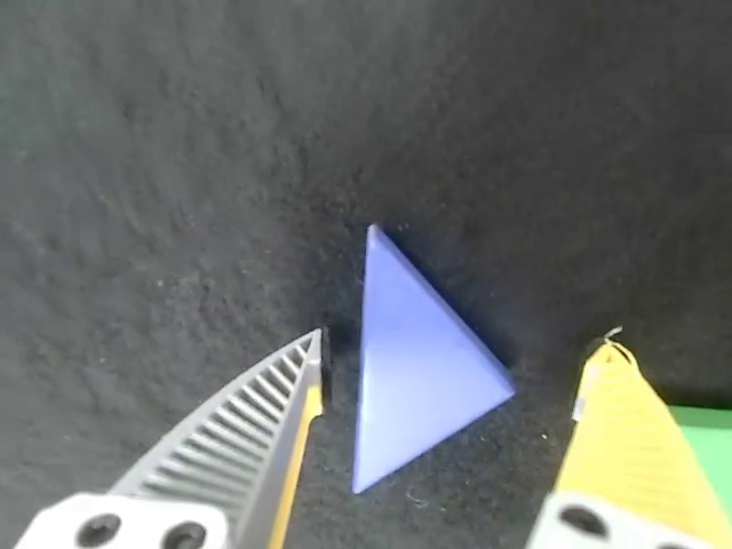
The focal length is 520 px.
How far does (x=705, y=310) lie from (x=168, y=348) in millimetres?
120

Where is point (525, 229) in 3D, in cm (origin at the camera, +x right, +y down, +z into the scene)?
(3.5, -0.8, 10.8)

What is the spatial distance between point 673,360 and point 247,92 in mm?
107

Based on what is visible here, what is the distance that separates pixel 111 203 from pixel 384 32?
6.9 centimetres

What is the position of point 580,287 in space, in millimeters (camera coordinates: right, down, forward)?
(48, 4, 110)

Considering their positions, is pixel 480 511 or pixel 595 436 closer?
pixel 595 436

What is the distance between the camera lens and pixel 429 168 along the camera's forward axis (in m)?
0.106

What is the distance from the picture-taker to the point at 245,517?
0.248 feet

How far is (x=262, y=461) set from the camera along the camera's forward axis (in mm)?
87

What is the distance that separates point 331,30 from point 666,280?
8.4cm

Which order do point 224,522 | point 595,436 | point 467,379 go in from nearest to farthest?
point 224,522, point 595,436, point 467,379

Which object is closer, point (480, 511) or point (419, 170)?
point (419, 170)

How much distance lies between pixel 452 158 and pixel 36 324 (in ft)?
0.353

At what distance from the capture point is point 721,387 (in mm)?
114

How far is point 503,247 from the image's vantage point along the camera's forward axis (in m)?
0.109

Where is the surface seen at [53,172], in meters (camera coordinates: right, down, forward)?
(-0.066, -0.021, 0.116)

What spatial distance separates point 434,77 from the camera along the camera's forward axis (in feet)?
0.328

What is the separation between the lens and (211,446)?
0.089 meters

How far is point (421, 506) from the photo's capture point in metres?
0.134

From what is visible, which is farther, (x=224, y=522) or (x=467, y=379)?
(x=467, y=379)

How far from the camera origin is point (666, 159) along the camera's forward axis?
10.0 cm

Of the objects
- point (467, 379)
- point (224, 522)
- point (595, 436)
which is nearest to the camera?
point (224, 522)

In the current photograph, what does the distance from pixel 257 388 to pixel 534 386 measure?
0.062 meters
